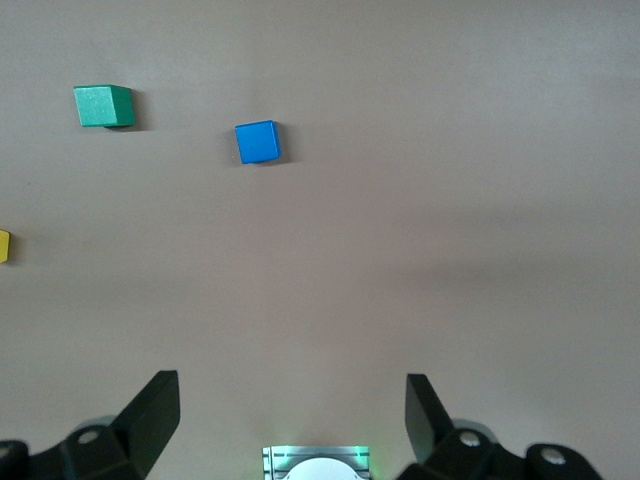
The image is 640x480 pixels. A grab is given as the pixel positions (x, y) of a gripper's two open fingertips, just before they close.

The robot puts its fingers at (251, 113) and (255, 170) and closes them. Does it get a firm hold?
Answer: Yes

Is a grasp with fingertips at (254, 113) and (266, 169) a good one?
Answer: Yes

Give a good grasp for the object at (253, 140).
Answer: [[235, 146], [287, 137]]

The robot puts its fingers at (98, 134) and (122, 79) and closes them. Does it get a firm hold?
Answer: Yes

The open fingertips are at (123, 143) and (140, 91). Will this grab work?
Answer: No

